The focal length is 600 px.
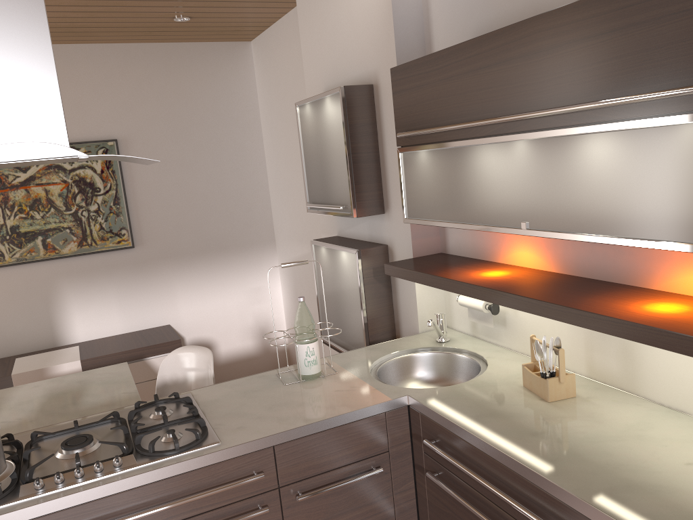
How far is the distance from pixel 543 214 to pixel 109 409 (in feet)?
6.55

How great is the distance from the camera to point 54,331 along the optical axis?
14.2ft

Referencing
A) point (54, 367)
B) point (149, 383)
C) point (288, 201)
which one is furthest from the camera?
point (288, 201)

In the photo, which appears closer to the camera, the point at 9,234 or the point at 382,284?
the point at 382,284

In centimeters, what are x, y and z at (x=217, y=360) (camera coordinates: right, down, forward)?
(-105, 82, 487)

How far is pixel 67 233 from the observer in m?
4.29

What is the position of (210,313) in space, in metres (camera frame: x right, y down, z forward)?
(-1.09, 0.42, 4.80)

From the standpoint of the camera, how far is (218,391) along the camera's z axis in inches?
90.1

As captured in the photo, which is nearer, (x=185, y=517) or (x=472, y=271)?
(x=185, y=517)

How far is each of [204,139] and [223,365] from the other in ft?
5.96

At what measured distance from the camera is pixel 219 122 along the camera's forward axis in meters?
4.67

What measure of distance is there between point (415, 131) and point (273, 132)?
8.55ft

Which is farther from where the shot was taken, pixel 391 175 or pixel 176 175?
pixel 176 175

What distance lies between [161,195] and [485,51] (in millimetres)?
3304

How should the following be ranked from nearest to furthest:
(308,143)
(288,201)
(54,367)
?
(308,143)
(54,367)
(288,201)

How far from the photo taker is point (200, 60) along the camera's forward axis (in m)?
4.56

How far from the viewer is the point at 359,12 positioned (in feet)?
9.10

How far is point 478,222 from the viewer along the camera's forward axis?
1964mm

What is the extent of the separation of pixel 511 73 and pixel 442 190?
519mm

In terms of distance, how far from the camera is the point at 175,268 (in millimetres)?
4647

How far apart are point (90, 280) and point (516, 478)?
367 centimetres

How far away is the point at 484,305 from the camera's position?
2378 millimetres

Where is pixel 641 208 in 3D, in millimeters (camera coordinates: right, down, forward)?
(686, -121, 1398)
